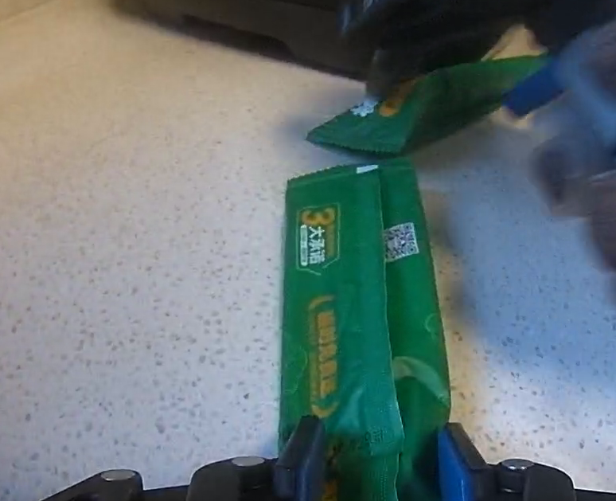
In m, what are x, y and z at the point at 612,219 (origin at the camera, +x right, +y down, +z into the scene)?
(0.080, -0.009, 0.142)

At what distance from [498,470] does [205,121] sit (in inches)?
9.97

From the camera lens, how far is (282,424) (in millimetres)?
159

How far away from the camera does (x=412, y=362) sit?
0.16 metres

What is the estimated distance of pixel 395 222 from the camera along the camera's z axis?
20.7 centimetres

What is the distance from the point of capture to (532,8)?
0.21 metres

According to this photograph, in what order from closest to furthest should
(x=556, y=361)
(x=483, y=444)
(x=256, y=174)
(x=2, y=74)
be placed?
(x=483, y=444), (x=556, y=361), (x=256, y=174), (x=2, y=74)

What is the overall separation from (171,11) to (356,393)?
13.31 inches

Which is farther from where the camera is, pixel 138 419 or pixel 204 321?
pixel 204 321

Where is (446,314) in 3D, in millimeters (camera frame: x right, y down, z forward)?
(50, 23, 212)

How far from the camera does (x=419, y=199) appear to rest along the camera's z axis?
218 millimetres

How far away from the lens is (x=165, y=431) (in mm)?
169

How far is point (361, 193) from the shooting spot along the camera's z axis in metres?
0.22

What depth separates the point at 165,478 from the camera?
0.514ft

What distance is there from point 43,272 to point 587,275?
225mm

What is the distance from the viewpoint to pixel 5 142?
0.944 ft

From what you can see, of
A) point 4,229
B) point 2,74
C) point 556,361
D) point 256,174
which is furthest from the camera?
point 2,74

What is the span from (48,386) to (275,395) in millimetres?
76

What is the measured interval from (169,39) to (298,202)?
237mm

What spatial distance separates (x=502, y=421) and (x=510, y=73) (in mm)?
221

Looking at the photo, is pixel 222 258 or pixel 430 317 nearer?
pixel 430 317

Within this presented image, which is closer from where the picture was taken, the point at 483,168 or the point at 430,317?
the point at 430,317

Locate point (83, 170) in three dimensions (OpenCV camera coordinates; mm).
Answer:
(-108, -39, 270)
